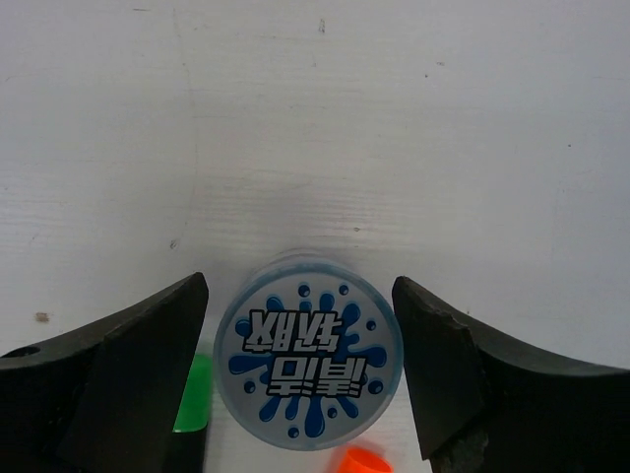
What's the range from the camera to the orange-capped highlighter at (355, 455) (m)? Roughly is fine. Estimated at 0.19 m.
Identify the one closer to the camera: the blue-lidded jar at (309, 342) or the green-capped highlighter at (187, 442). the blue-lidded jar
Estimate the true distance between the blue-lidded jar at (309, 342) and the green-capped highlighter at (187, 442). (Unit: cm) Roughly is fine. approx 10 cm
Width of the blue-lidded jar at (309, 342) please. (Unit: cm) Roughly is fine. I'd say 6 cm.
